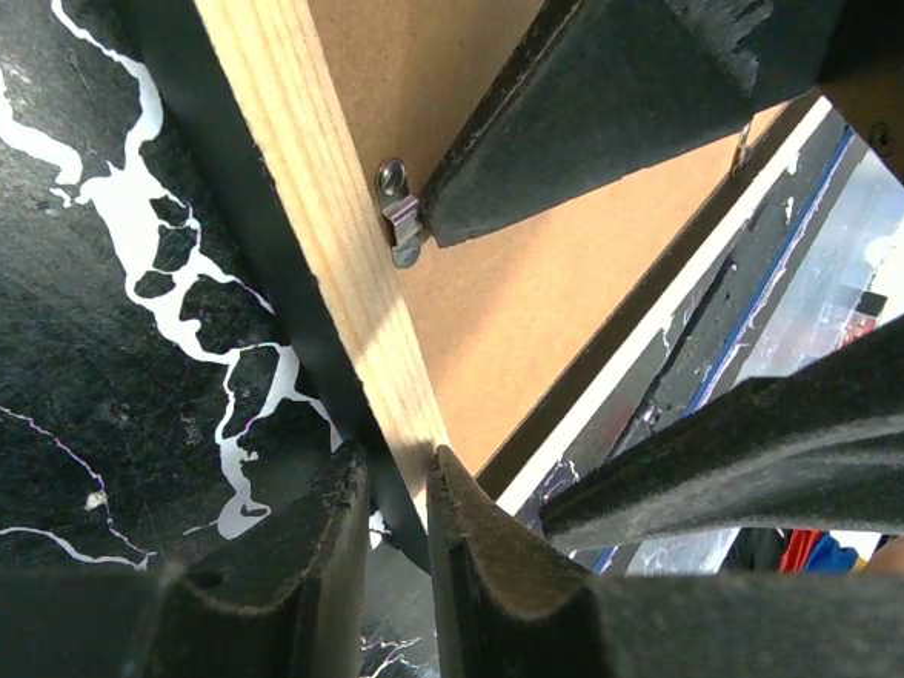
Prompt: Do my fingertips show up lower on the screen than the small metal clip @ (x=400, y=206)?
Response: Yes

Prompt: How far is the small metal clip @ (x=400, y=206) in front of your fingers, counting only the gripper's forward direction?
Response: 0.023 meters

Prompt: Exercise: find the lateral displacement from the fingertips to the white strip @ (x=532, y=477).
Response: Right 0.042 meters

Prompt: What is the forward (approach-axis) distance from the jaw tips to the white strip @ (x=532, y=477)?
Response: 0.025 meters

